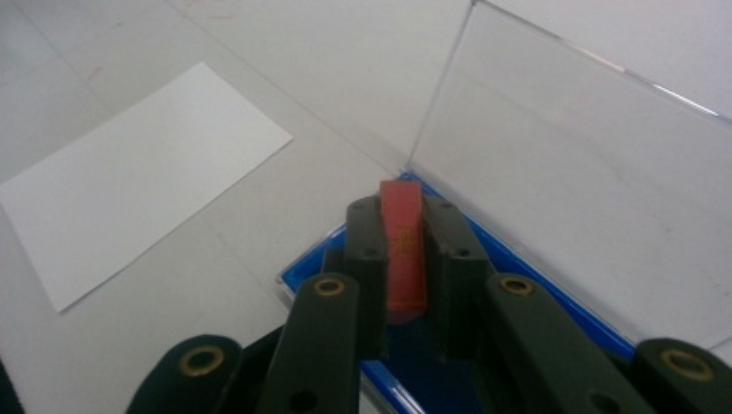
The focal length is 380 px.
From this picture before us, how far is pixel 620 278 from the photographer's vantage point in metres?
0.17

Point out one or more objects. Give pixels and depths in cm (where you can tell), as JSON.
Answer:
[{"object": "case", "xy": [494, 247]}, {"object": "red block", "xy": [403, 245], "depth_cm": 9.6}]

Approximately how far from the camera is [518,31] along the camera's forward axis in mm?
266

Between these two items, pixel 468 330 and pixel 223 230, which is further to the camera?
pixel 223 230

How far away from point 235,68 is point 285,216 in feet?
0.43

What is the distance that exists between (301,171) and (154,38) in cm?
18.2

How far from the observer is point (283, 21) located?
288 mm

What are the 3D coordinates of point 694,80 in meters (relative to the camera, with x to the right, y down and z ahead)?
(0.209, -0.080, 0.237)

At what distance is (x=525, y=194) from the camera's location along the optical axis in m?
0.20

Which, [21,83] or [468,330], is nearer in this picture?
[468,330]

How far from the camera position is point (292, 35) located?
27.9 cm

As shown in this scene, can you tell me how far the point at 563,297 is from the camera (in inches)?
6.06

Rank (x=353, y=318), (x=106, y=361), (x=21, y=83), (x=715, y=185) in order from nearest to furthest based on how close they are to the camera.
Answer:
(x=353, y=318), (x=106, y=361), (x=715, y=185), (x=21, y=83)

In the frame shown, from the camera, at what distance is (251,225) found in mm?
200

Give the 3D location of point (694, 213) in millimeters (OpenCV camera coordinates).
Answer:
(166, 3, 188)

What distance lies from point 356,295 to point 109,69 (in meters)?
0.30

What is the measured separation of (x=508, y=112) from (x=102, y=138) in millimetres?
256

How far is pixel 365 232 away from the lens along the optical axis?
90 millimetres
